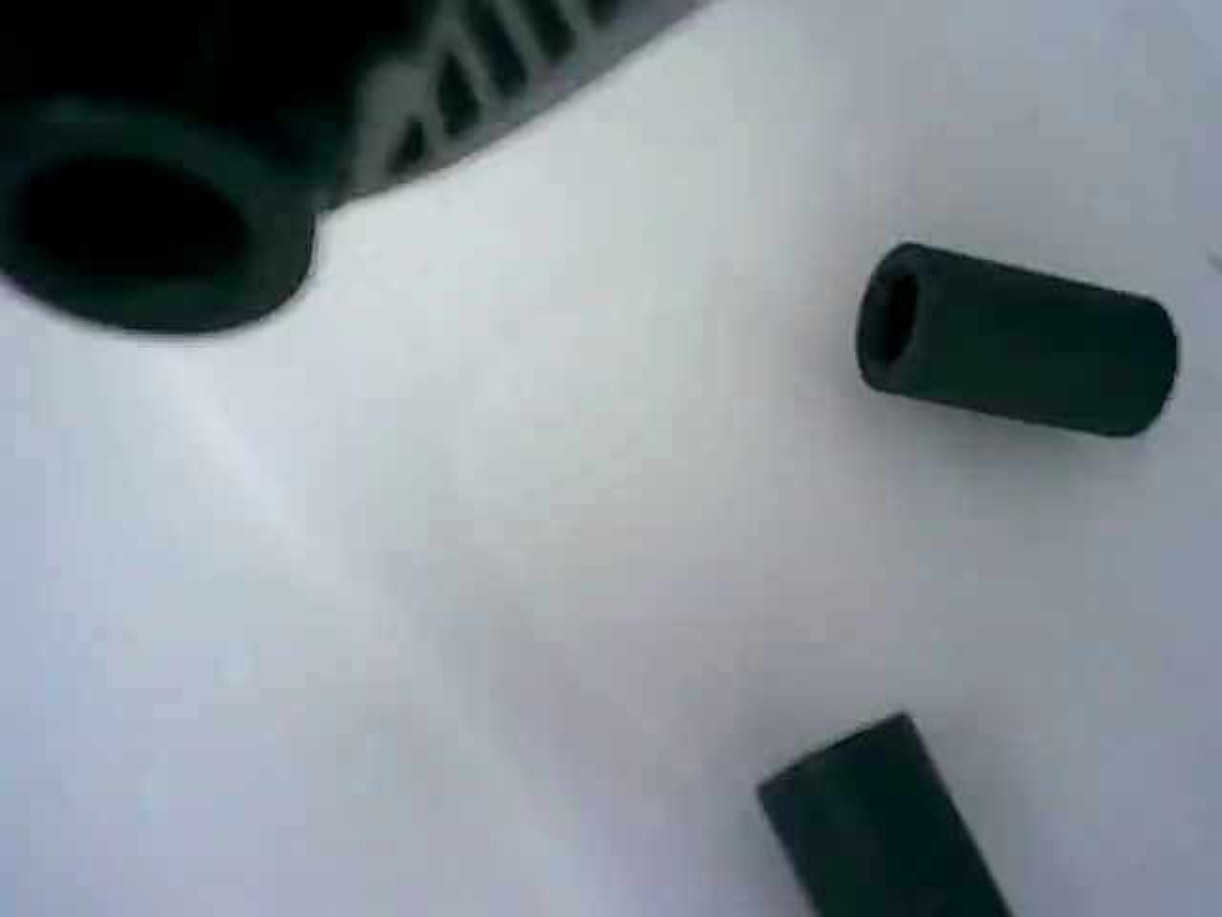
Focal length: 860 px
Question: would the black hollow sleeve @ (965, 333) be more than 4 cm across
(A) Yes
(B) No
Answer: B

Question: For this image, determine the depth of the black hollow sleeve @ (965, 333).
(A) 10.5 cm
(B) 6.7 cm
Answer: A

